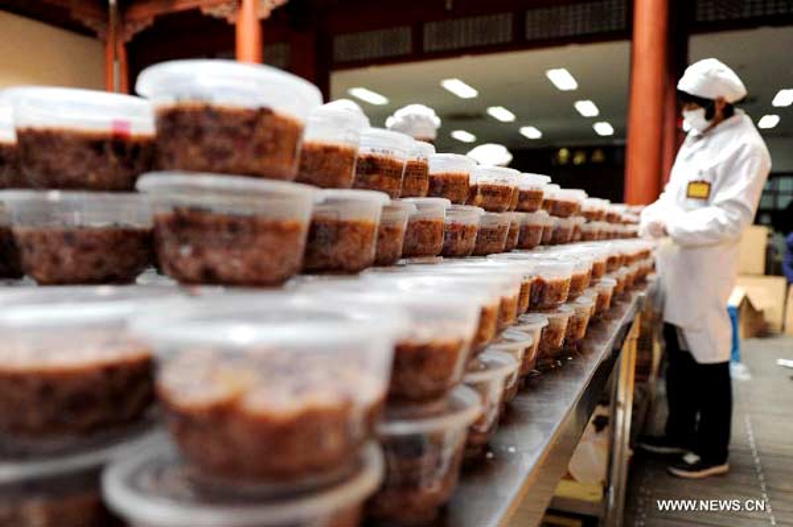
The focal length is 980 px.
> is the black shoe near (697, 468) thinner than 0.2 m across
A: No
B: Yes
B
